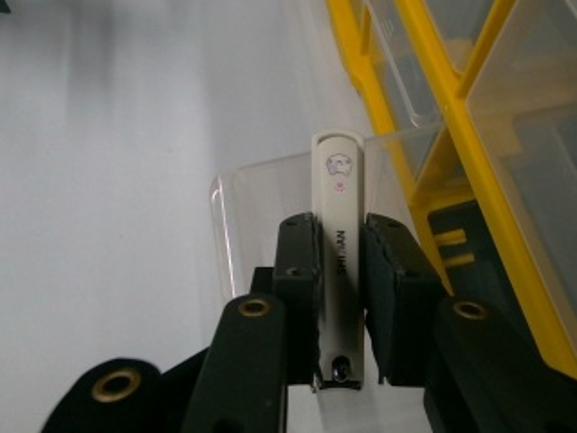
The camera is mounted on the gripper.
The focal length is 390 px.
From where the camera is, is point [168, 76] the more distant one compared to the slim white nail clipper located at [339, 244]? Yes or no?
yes
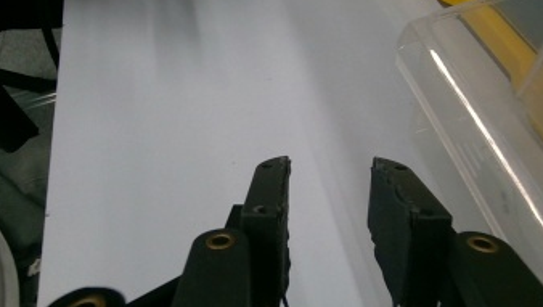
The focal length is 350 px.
From where the camera is, is point [114, 156] the more distant one compared to point [121, 243]? Yes or no?
yes
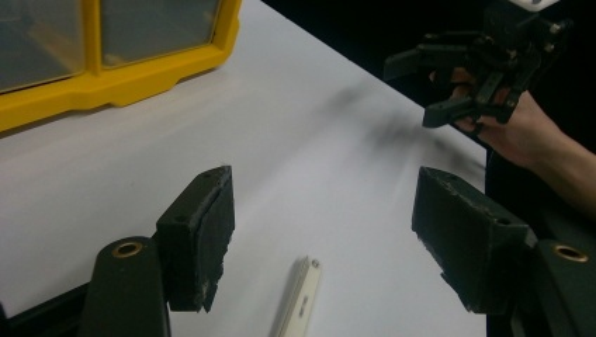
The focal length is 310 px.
From where the camera is, is point [3, 242] the more distant one compared to point [413, 51]? Yes or no?
no
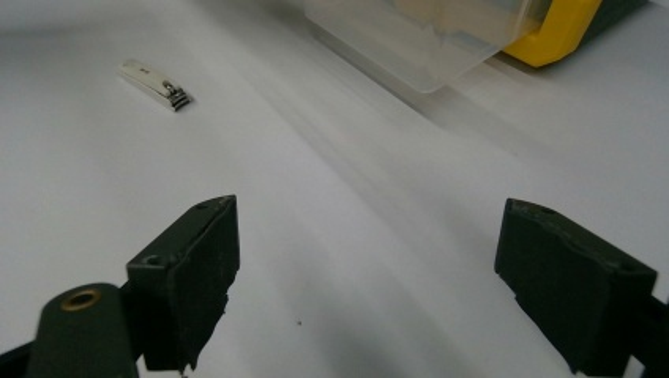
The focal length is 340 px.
From where the camera is, is the nail clipper located at [156, 82] the more distant one compared to point [59, 241]? Yes or no?
yes
